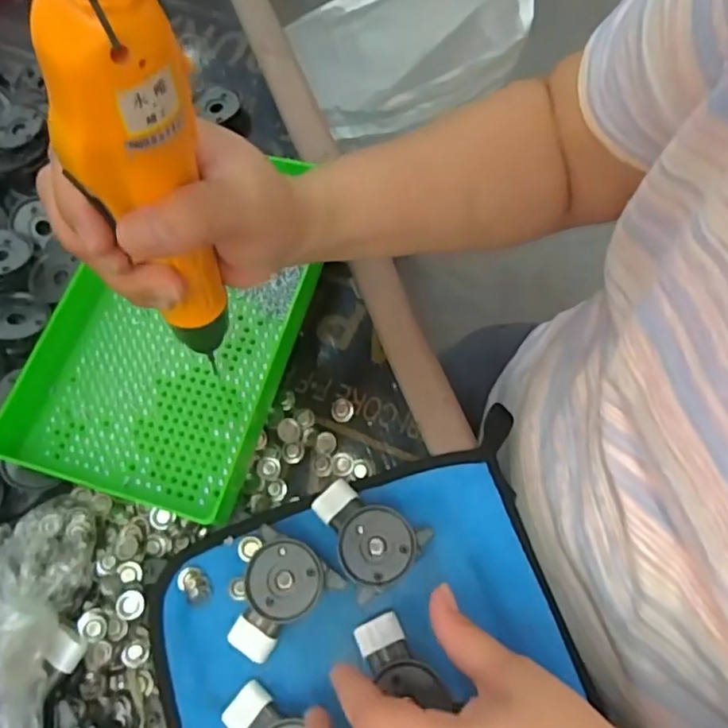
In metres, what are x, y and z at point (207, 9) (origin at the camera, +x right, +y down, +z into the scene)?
(-0.135, -0.307, 0.523)

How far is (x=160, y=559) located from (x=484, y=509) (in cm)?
19.5

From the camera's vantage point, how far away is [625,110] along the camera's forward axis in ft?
0.931

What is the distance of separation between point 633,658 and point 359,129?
602 mm

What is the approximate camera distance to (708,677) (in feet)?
0.982

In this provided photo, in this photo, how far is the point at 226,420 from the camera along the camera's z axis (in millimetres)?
375

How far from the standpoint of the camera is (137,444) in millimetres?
371

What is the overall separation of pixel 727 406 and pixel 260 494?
254mm

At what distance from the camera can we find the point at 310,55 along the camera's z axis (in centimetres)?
73.5

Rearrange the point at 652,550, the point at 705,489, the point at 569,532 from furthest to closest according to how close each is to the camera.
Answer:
1. the point at 569,532
2. the point at 652,550
3. the point at 705,489

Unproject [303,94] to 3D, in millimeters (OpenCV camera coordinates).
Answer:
(-49, -218, 487)

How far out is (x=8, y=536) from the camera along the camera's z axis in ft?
1.162

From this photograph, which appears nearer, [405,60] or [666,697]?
[666,697]

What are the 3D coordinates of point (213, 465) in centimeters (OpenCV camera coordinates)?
(-9.1, 6.1, 36.6)

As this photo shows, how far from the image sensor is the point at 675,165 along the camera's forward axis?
0.258 m

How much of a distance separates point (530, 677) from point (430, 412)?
165 mm

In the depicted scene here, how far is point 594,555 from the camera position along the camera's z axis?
0.325 meters

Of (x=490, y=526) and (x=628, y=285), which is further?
(x=490, y=526)

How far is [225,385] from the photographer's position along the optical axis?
383 mm

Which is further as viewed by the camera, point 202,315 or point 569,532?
point 569,532

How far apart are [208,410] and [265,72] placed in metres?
0.301

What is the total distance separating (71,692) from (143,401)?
0.549 feet

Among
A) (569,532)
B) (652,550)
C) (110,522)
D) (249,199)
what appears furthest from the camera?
(110,522)
